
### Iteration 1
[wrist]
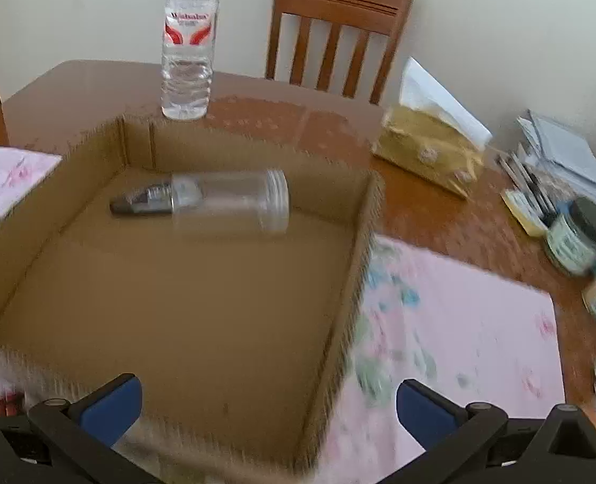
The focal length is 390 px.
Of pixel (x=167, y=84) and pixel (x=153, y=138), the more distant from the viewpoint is pixel (x=167, y=84).
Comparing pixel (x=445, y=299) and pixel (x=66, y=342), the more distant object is pixel (x=445, y=299).

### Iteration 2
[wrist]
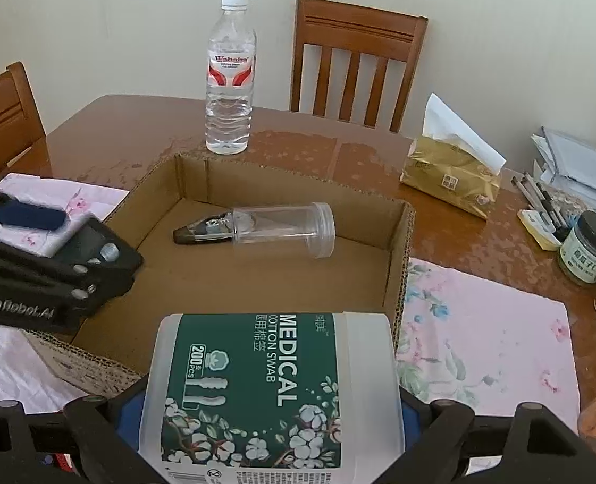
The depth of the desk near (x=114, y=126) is 59 centimeters.

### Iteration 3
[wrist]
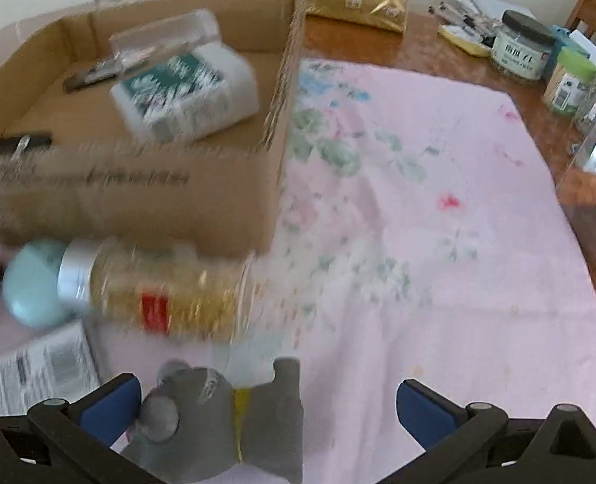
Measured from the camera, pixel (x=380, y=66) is 38 centimeters away.
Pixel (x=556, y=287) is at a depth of 22 centimeters.
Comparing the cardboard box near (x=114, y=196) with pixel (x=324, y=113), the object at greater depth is pixel (x=324, y=113).
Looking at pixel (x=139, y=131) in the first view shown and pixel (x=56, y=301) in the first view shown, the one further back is pixel (x=139, y=131) in the first view shown.
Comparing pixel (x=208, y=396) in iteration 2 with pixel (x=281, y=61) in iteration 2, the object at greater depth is pixel (x=281, y=61) in iteration 2.
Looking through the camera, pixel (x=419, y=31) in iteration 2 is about 101 centimeters away.
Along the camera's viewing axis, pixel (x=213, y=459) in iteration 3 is 12 centimeters out.
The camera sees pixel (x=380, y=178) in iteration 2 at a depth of 53 centimeters.
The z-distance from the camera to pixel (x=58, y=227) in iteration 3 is 20 centimeters.
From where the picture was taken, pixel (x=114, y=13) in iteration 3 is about 31 centimeters away.
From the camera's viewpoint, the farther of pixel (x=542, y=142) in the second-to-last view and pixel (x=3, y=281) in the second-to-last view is pixel (x=542, y=142) in the second-to-last view.
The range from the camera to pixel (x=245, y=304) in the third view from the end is 29 centimeters.
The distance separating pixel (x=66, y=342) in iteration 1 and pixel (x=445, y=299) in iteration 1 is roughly 31 centimeters.
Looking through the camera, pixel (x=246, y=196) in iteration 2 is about 42 centimeters away.
